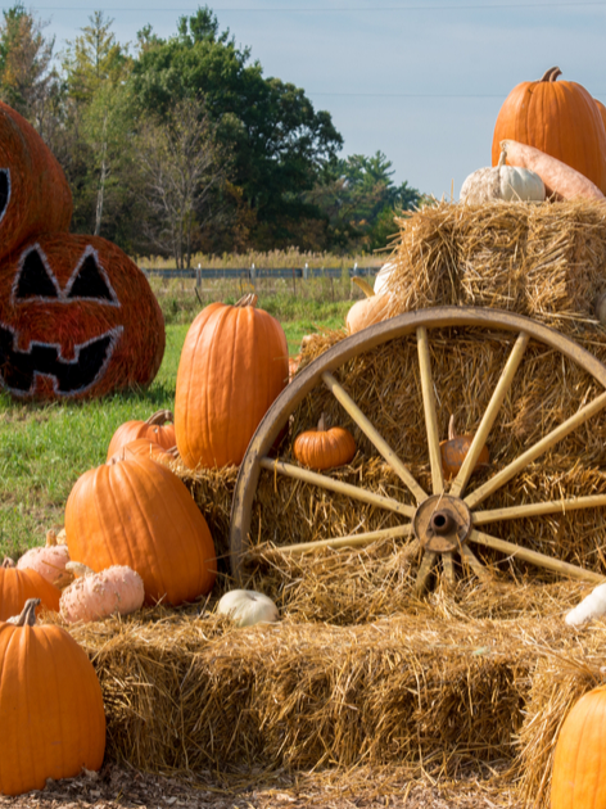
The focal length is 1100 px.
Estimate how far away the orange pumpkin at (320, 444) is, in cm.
443.0
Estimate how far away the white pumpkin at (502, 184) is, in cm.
469.9
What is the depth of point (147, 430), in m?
5.449
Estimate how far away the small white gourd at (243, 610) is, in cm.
414.8
